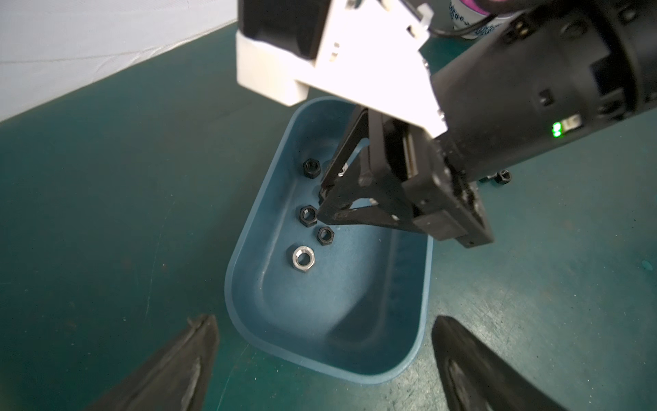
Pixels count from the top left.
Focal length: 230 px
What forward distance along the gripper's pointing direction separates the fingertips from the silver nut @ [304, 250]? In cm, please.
14 cm
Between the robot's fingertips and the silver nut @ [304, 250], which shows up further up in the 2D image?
The silver nut @ [304, 250]
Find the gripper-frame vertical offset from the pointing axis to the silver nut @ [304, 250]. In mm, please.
Down by 70 mm
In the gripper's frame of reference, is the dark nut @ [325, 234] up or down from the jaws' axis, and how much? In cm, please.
Down by 6 cm
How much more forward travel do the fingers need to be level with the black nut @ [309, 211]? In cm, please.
17 cm
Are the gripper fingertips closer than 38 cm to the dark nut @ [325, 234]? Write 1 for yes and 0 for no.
1
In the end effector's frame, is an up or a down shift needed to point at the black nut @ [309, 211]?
Down
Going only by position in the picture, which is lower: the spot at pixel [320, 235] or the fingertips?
The fingertips
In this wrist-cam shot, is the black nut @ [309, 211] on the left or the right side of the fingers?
Left
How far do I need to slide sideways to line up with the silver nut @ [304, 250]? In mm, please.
Left by 22 mm
